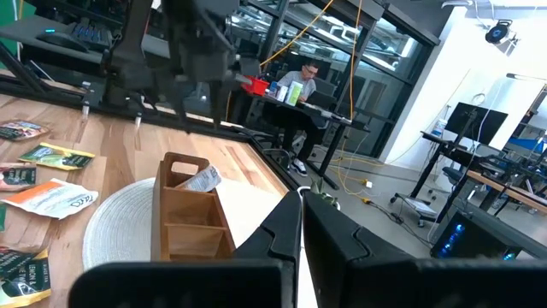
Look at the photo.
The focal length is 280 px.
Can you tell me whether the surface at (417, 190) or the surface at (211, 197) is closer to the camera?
The surface at (211, 197).

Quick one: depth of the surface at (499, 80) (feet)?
~14.4 feet.

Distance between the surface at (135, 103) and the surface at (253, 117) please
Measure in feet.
~8.7 feet.

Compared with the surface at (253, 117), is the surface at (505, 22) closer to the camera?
Nope.

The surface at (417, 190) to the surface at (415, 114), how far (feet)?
~6.3 feet.

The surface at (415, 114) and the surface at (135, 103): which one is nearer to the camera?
The surface at (135, 103).

